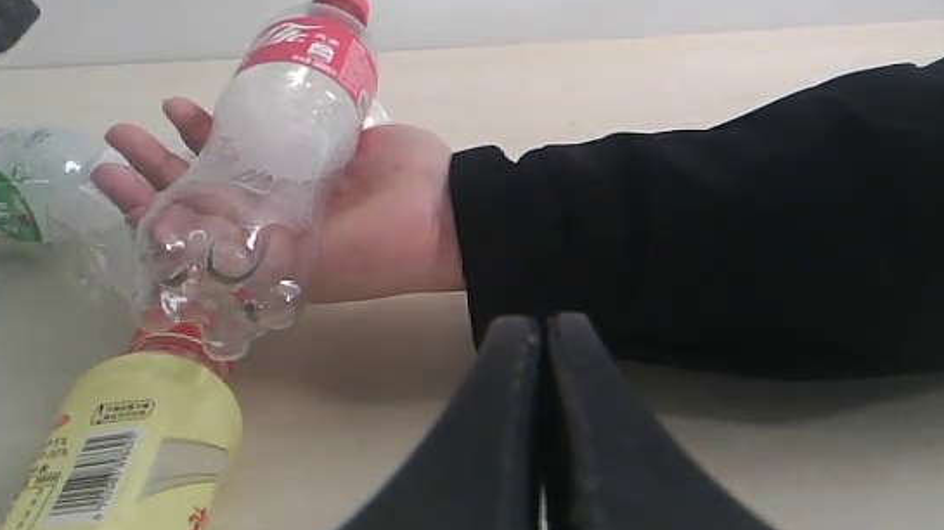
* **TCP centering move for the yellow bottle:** 4.9 inches to the left, 4.7 inches down
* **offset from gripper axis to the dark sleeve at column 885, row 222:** 4.9 inches to the right, 2.2 inches down
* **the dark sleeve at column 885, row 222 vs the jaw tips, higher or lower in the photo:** higher
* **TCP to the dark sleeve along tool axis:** 6.6 inches
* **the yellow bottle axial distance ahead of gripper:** 4.0 inches
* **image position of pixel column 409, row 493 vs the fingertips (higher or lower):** lower
